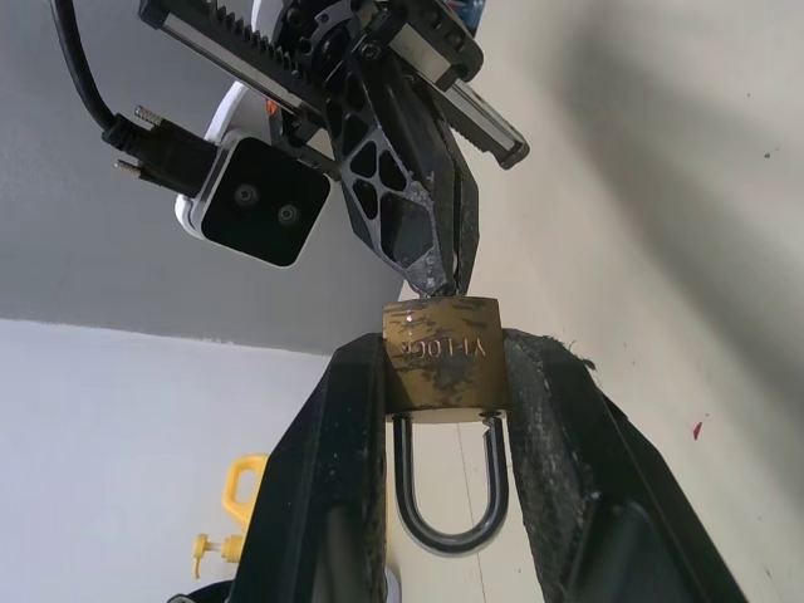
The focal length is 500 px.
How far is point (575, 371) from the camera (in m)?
0.076
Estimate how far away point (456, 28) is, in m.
0.126
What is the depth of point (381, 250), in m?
0.118
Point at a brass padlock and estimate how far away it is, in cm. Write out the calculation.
Position in the image: (445, 352)
Edges: (389, 361), (502, 357)
Size in the image = sqrt((502 - 389)^2 + (361 - 357)^2) = 113 px
Real size: about 2.1 cm
Distance from the camera = focal length * real size / size in the image = 500 * 2.1 / 113 = 9.3 cm
